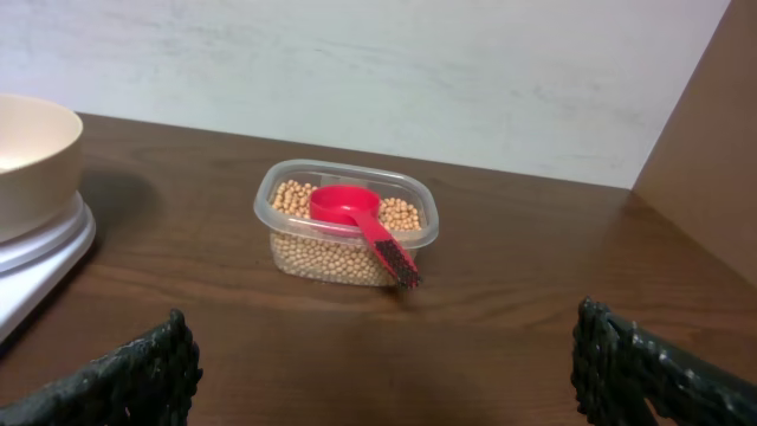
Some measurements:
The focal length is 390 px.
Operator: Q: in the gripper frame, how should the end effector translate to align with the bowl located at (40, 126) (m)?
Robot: 0.287m to the left and 0.002m up.
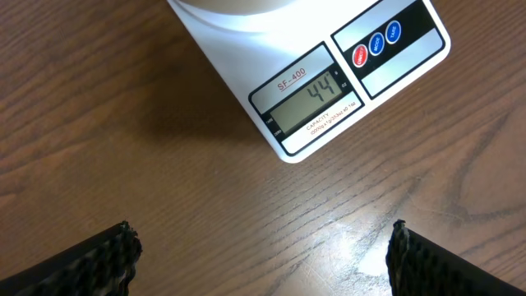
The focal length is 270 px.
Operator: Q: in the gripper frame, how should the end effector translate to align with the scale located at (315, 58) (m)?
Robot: 0.036m to the right and 0.046m up.
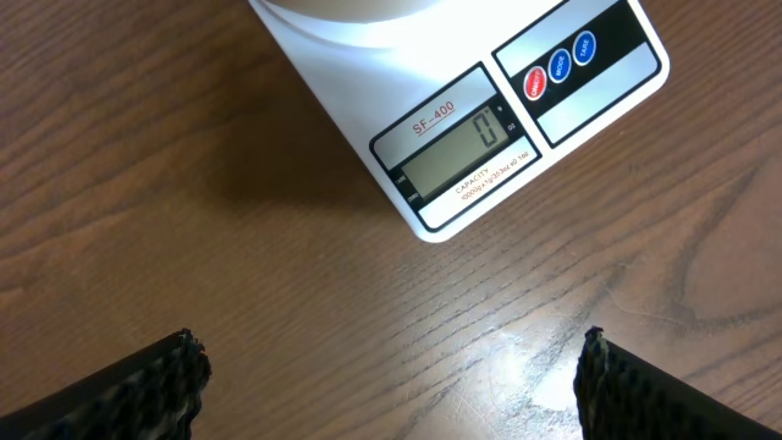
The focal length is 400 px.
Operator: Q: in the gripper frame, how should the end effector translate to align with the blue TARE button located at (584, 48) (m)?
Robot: 0.092m to the right and 0.063m up.
